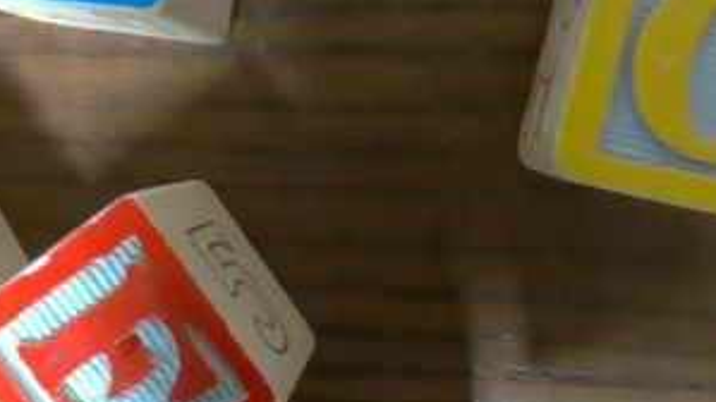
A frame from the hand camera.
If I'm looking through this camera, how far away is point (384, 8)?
11.3 centimetres
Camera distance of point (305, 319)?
11.4 centimetres
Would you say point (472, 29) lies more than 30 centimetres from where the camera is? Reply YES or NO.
NO
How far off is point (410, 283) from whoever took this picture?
11.5 centimetres
